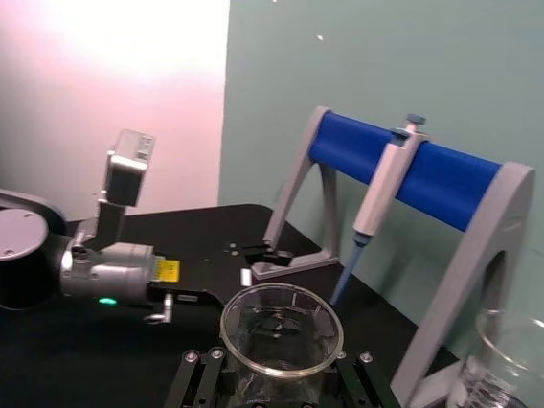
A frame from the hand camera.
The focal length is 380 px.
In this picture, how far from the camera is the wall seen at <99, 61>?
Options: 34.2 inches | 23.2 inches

34.2 inches

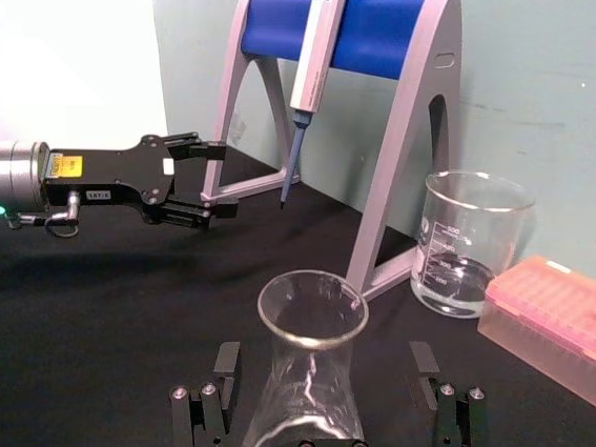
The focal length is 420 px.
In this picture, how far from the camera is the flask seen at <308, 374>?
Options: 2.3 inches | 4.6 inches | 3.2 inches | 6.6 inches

6.6 inches

